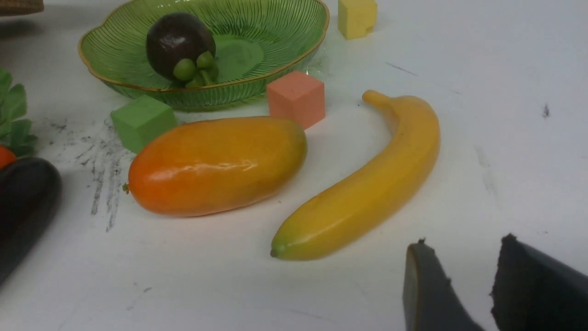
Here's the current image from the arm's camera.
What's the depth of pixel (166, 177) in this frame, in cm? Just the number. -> 25.5
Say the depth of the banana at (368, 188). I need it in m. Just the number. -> 0.259
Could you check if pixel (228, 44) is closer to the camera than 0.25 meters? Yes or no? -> No
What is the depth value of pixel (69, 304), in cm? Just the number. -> 24.6
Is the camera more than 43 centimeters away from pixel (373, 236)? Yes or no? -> No
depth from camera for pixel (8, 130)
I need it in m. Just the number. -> 0.320
